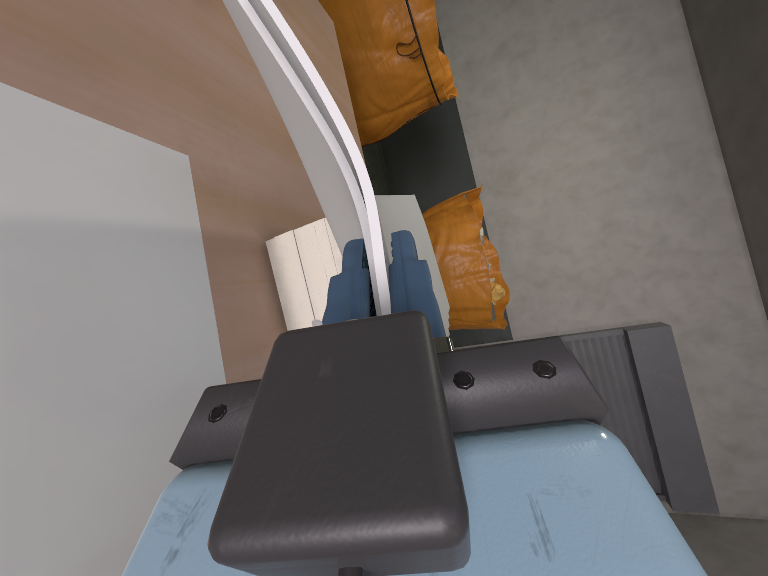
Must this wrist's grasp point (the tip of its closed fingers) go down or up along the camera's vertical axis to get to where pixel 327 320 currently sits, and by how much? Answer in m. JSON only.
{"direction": "down", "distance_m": 0.028}

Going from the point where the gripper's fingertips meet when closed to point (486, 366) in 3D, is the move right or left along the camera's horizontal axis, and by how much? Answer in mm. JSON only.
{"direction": "right", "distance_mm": 25}

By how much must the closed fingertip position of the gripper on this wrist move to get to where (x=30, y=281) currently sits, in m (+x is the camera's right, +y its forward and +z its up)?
(-0.308, 0.098, -0.011)

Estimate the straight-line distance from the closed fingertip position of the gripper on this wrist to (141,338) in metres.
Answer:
0.319

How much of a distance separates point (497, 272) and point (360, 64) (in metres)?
1.481

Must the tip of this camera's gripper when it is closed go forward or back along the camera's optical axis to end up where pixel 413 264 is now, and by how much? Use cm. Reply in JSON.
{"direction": "back", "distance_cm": 3.6}

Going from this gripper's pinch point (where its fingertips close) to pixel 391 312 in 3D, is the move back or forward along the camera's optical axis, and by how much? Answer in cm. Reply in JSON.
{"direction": "back", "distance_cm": 5.2}

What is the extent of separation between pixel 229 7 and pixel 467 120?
376.4cm

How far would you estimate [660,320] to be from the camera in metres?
2.769

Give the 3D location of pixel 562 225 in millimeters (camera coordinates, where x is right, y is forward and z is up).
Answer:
(1856, 3040, 650)

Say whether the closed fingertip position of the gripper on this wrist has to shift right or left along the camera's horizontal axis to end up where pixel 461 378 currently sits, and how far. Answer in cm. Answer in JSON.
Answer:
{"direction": "right", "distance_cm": 1.8}

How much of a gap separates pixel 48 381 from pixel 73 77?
1.044 ft

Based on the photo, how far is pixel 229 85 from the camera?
523 mm

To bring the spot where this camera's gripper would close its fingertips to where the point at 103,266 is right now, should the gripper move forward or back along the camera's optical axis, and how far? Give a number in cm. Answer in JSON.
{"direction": "forward", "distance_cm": 14.6}

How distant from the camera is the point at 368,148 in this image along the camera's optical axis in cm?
331.4

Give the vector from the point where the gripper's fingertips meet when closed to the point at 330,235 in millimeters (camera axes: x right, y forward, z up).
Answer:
(-85, 310, 67)

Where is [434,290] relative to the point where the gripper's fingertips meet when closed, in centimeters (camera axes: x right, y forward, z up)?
(14.6, 68.4, -2.4)

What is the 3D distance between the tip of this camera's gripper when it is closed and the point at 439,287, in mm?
769

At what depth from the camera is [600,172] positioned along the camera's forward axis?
2890mm

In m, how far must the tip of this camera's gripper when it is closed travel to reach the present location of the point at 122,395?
0.322
